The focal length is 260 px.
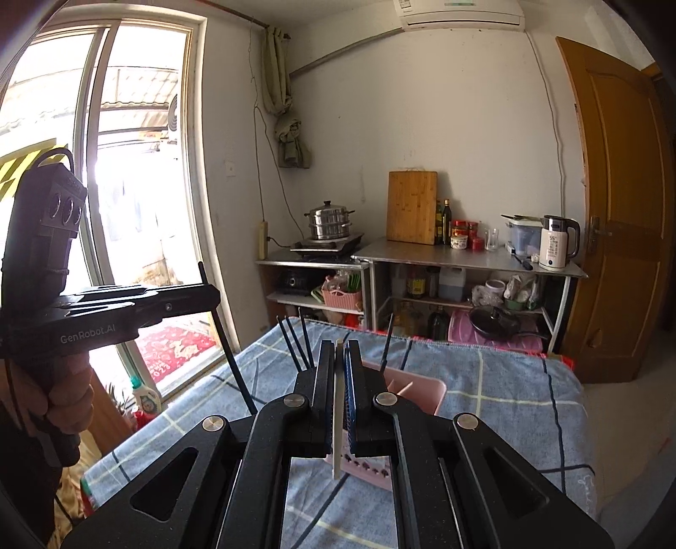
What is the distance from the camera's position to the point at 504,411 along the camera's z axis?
342mm

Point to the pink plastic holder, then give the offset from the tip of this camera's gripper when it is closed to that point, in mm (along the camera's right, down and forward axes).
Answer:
[422,391], offset (106, 97, 162)

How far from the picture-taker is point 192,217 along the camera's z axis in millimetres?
1261

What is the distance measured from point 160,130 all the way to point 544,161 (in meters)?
3.650

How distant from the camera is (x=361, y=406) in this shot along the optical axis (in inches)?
3.01

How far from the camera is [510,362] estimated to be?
0.453 meters

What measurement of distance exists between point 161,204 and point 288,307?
8.087ft

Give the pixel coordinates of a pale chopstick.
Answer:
[336, 431]

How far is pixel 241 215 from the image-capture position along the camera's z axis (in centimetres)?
143.1

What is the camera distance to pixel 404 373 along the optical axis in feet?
1.001

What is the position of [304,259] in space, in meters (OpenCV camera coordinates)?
(-0.178, -0.137, 1.458)

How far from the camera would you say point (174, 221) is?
273.5 cm

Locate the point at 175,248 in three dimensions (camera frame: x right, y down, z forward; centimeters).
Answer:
(-213.4, -46.9, 297.0)

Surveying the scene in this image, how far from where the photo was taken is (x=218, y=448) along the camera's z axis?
57 millimetres

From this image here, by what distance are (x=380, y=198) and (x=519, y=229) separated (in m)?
0.884

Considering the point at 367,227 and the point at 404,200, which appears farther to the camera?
the point at 367,227

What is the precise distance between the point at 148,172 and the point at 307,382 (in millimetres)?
3463

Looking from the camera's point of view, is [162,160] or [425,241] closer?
[425,241]

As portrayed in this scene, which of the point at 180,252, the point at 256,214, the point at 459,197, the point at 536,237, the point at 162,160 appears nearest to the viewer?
the point at 536,237
